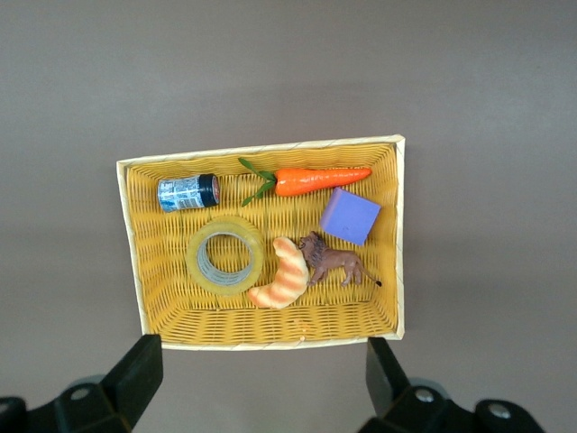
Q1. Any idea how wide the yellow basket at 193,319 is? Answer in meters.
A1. 0.378 m

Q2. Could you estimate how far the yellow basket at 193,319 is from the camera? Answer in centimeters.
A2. 55.2 cm

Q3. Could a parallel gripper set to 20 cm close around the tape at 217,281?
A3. yes

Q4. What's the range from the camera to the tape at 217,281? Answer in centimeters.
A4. 51.8 cm

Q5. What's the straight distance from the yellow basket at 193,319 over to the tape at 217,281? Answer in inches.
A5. 3.5 in

